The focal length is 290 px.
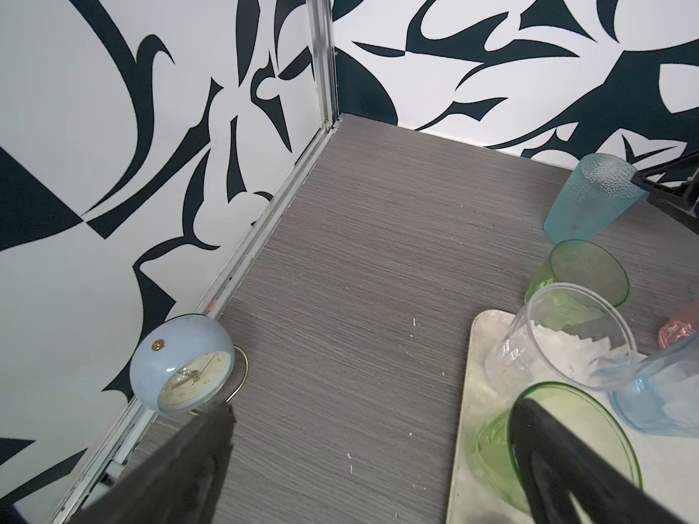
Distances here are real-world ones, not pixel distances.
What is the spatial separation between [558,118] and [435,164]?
0.693 ft

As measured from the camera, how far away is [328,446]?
1.028 ft

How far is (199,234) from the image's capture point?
0.411 meters

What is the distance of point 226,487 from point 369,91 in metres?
0.601

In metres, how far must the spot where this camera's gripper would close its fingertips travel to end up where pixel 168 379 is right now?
0.248

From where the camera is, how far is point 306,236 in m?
0.449

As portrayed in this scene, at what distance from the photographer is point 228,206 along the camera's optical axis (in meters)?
0.442

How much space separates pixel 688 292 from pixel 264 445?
587 mm

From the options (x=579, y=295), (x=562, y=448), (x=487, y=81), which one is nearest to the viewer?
(x=562, y=448)

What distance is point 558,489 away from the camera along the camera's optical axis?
0.243 ft

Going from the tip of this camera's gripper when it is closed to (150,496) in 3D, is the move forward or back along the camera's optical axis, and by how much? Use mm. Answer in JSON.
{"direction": "back", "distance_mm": 31}

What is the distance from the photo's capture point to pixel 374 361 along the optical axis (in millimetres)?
354

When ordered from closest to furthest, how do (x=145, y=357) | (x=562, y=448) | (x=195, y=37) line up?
1. (x=562, y=448)
2. (x=145, y=357)
3. (x=195, y=37)

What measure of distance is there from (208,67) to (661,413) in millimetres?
583

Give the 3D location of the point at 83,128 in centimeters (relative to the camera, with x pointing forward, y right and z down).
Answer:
(26.2, -22.8, -10.8)

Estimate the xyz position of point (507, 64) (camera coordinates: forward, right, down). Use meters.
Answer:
(0.443, 0.254, -0.296)

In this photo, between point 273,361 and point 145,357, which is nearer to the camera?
point 145,357

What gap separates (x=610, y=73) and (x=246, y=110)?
0.536 m

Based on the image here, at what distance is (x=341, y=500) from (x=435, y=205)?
0.384m

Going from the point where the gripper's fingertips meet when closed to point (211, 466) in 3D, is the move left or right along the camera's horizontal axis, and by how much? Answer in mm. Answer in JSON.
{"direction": "left", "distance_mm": 46}

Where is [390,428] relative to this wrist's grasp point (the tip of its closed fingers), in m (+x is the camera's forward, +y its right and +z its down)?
(0.222, 0.039, 0.120)

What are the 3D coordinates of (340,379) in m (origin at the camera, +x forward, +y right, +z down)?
(0.345, -0.010, 0.127)

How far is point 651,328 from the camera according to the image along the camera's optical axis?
1.186ft

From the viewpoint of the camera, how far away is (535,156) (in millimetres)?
524

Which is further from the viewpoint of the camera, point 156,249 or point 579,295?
point 156,249

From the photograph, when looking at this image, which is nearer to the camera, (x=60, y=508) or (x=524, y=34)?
(x=60, y=508)

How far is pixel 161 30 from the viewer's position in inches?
11.56
